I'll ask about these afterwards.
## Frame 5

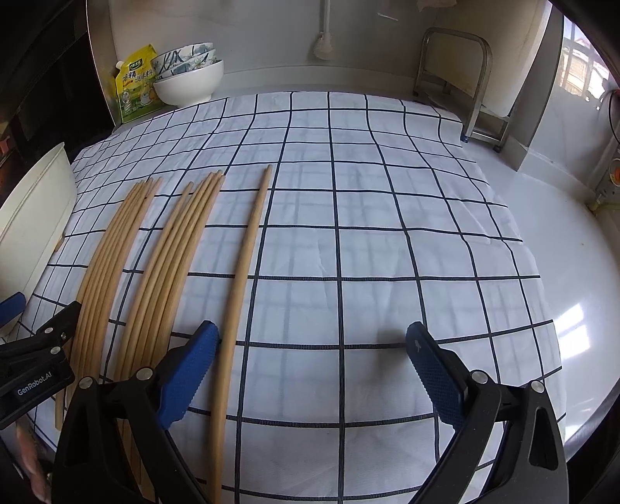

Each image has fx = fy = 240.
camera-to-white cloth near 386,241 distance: 14.9 centimetres
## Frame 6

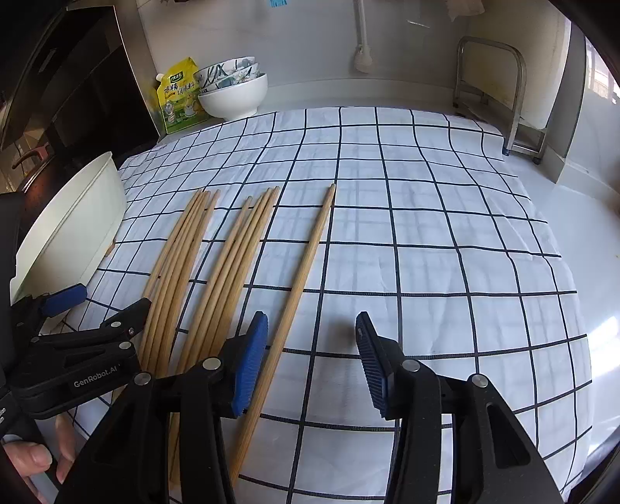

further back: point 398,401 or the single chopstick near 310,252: the single chopstick near 310,252
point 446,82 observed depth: 32.0 centimetres
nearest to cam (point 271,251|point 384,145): point 271,251
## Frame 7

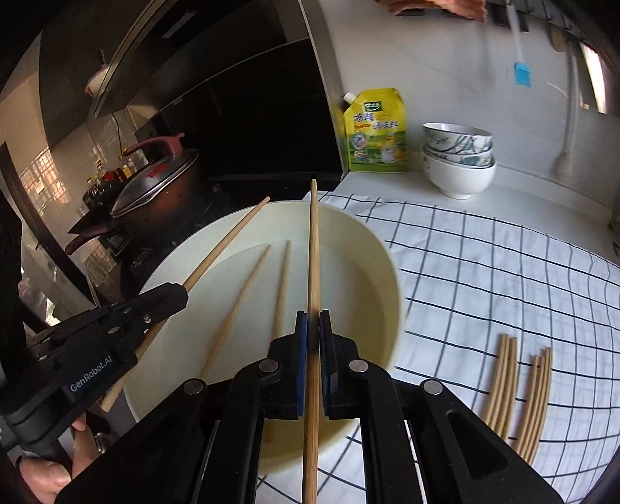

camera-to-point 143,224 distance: 30.1 centimetres
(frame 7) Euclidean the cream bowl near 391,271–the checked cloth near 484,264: 16.9 centimetres
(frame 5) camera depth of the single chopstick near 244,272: 13.5 centimetres
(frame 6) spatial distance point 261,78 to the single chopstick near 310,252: 36.5 centimetres
